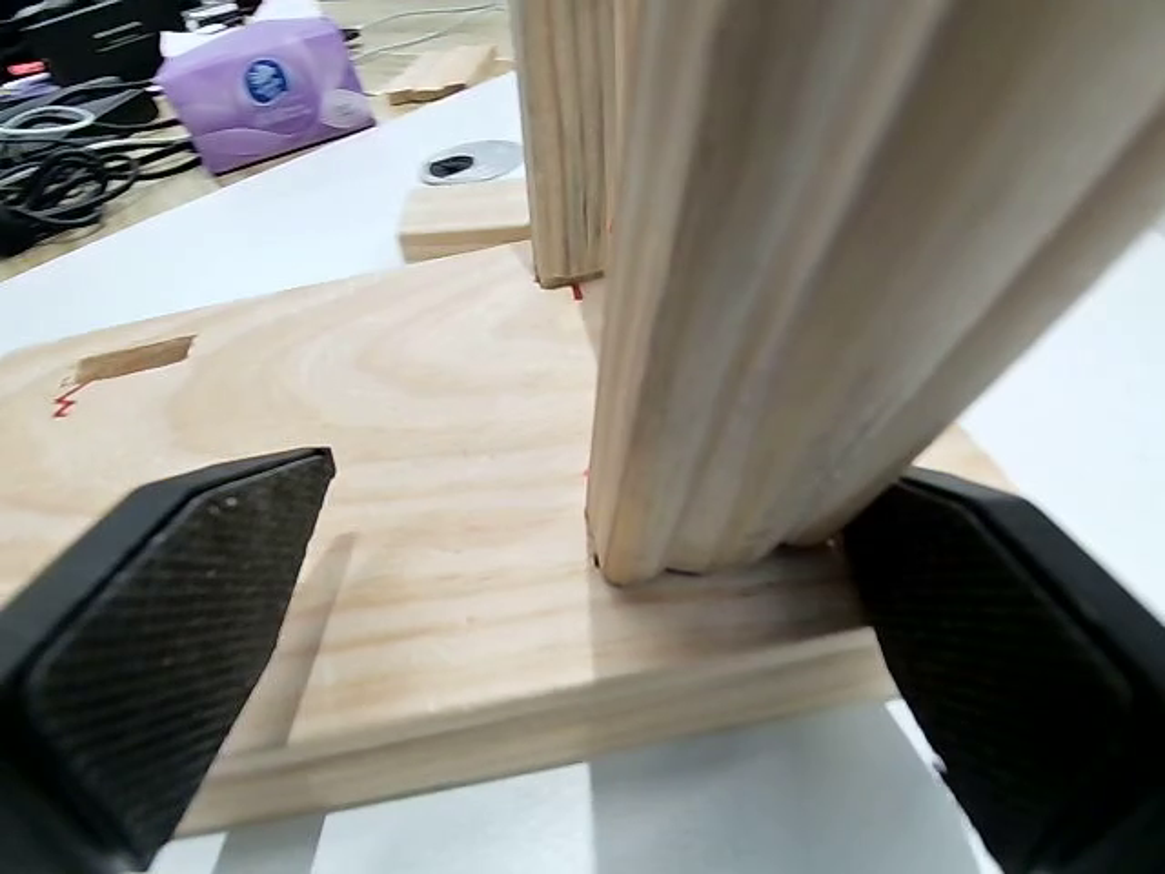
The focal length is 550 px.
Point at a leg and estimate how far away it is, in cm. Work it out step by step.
Position in the image: (783, 272)
Endpoints: (605, 292), (1085, 292)
Size in pixels = 1085 − 605 = 480 px
True size ≈ 4.6 cm
Depth = focal length × true size ÷ size in pixels = 550 × 4.6 ÷ 480 = 5.3 cm
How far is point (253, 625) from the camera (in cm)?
7.5
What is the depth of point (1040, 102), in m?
0.039
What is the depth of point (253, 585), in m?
0.075
